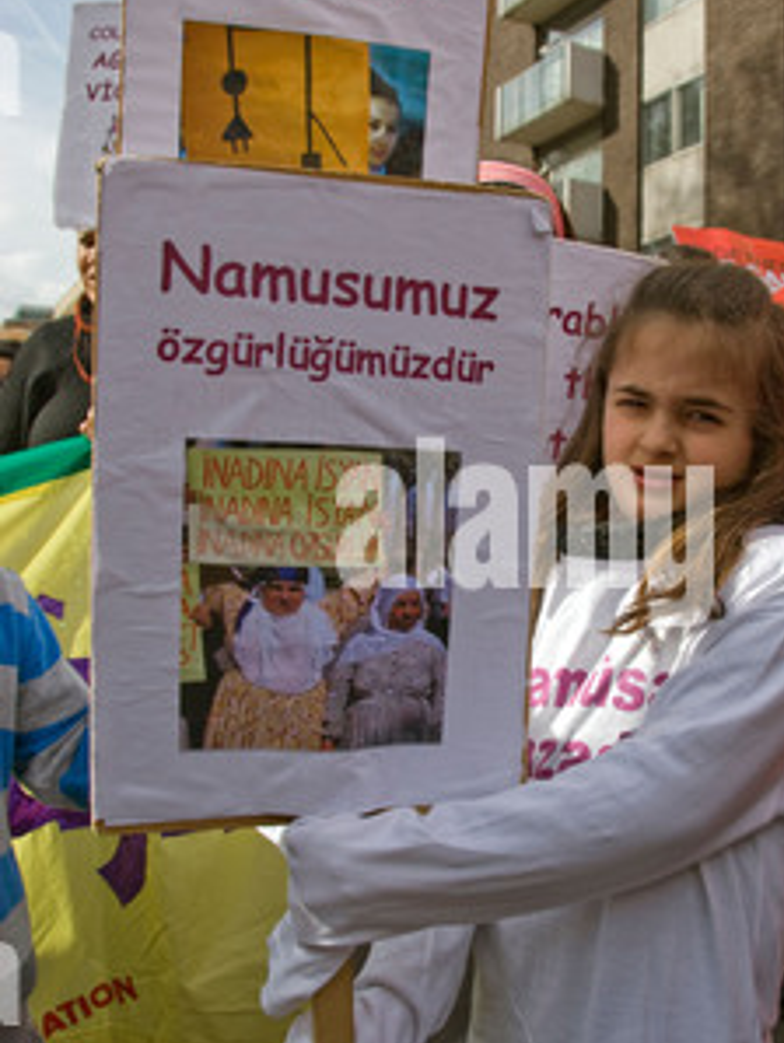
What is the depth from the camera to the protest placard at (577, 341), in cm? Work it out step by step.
Edge pixels: (569, 239), (558, 462)
True span across the line of sight ≈ 33.7 cm
Span in pixels = √((569 − 558)² + (462 − 239)²) = 223 px
Focal length ≈ 1190 px
Distance = focal length × true span / span in pixels = 1190 × 33.7 / 223 = 179.8 cm
